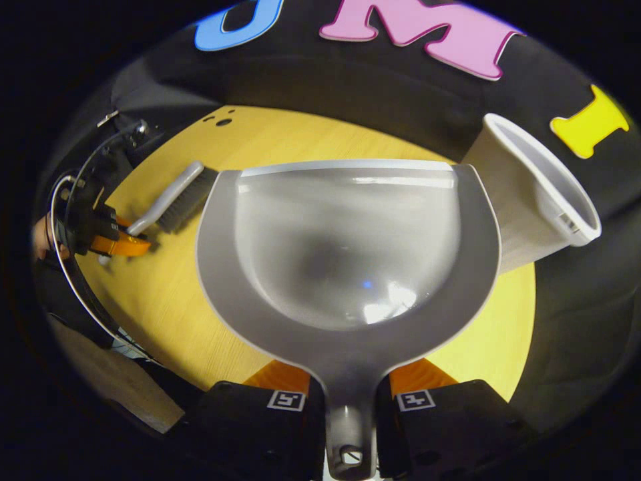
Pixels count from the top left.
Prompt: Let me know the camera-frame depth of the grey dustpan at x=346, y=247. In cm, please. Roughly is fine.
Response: That's 16 centimeters.

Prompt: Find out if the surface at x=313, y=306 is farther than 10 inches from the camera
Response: no

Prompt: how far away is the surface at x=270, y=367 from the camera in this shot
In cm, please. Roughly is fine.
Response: 10 centimeters or so.

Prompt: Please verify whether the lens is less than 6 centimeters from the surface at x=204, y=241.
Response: no

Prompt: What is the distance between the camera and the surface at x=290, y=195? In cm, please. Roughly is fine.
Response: Somewhere near 17 centimeters.

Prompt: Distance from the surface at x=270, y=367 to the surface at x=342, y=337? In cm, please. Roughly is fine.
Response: Approximately 5 centimeters.

